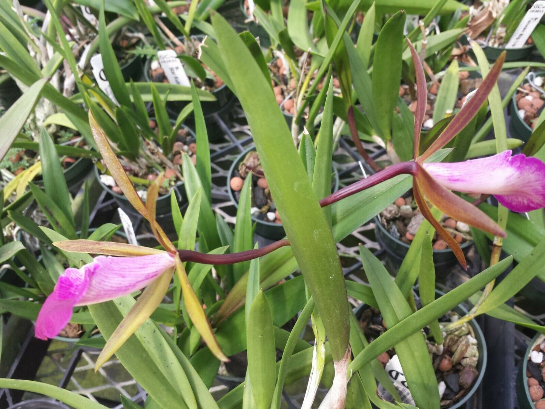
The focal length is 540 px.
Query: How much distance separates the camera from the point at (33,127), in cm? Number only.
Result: 64.3
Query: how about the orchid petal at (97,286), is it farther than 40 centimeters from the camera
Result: no
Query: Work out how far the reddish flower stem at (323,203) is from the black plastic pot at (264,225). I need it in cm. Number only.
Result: 25.4
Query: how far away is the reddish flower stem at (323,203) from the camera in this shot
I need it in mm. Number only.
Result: 267
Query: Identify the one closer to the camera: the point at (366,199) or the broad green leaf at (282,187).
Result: broad green leaf at (282,187)
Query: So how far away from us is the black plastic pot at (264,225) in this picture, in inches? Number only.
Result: 20.4
